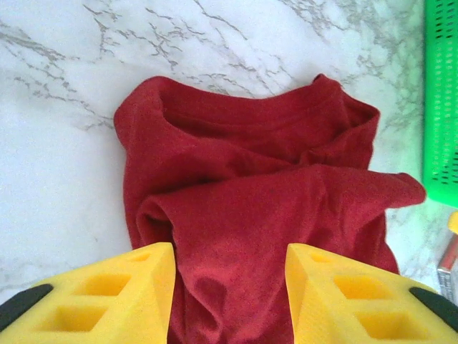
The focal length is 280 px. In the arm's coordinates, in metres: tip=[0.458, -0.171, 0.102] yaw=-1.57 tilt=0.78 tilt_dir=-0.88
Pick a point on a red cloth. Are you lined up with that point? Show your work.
Red cloth: at (232, 178)
Going straight down, the gripper lands at: (167, 227)
Error right in the image ~ 0.046 m
Error up in the image ~ 0.021 m
Image right, in the arm's axes = (cos(yaw), sin(yaw)) = (cos(-1.57), sin(-1.57)) = (0.001, -1.000)
Image up, in the arm's axes = (-sin(yaw), cos(yaw)) = (1.000, 0.001)
Move = error right * image right + error up * image up = 0.046 * (0.001, -1.000) + 0.021 * (1.000, 0.001) = (0.021, -0.046) m
Goal = tip + move = (0.458, -0.171) + (0.021, -0.046) = (0.479, -0.217) m
Distance to move = sqrt(0.021**2 + (-0.046)**2) = 0.051 m
Lined up (within 0.02 m)? 0.051 >= 0.02, so no
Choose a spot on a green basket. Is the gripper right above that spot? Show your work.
Green basket: at (441, 42)
Going straight down, the gripper lands at: (167, 227)
Error right in the image ~ 0.365 m
Error up in the image ~ 0.178 m
Image right, in the arm's axes = (cos(yaw), sin(yaw)) = (cos(-1.57), sin(-1.57)) = (0.001, -1.000)
Image up, in the arm's axes = (-sin(yaw), cos(yaw)) = (1.000, 0.001)
Move = error right * image right + error up * image up = 0.365 * (0.001, -1.000) + 0.178 * (1.000, 0.001) = (0.178, -0.365) m
Goal = tip + move = (0.458, -0.171) + (0.178, -0.365) = (0.636, -0.536) m
Distance to move = sqrt(0.178**2 + (-0.365)**2) = 0.406 m
Lined up (within 0.02 m)? 0.406 >= 0.02, so no
